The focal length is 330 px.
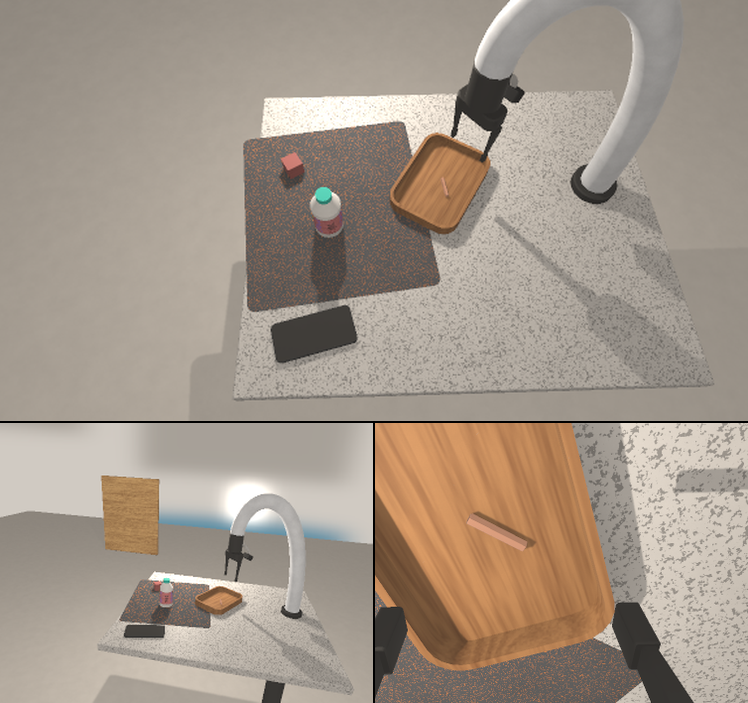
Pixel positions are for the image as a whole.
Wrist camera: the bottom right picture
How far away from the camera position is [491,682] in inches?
12.79

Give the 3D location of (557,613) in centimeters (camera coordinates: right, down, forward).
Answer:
(-0.5, 4.1, 28.1)

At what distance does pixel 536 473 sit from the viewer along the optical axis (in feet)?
0.691

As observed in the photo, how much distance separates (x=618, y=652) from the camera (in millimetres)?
322

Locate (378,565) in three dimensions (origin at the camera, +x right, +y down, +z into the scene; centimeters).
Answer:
(-12.6, 0.2, 21.3)

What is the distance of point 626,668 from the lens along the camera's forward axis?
0.336m

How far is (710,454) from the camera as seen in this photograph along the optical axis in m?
0.226

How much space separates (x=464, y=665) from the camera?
265 mm

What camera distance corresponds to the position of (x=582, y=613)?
0.280 metres

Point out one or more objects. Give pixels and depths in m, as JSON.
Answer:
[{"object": "tray", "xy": [451, 471], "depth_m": 0.201}]

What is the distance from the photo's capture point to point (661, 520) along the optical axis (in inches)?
9.81
